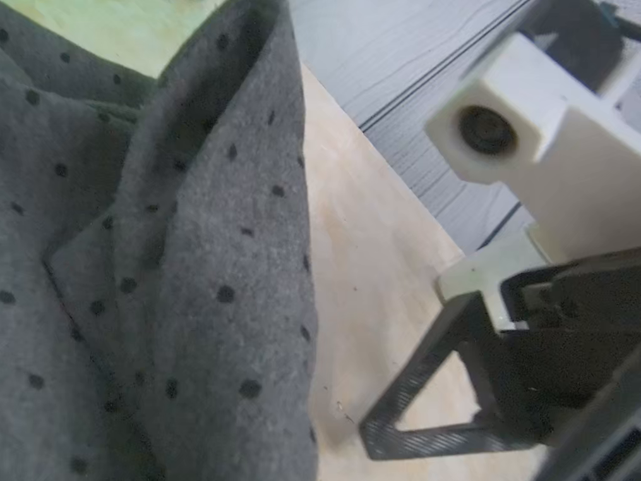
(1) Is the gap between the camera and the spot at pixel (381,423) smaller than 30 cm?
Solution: Yes.
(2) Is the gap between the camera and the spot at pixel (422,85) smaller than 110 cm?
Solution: Yes.
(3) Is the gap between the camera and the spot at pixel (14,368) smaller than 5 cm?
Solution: No.
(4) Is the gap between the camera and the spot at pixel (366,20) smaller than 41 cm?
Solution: No.
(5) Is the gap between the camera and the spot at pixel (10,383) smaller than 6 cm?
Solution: No.
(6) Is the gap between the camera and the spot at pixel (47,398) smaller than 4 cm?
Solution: No.
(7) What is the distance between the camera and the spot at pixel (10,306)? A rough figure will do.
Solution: 8 cm.
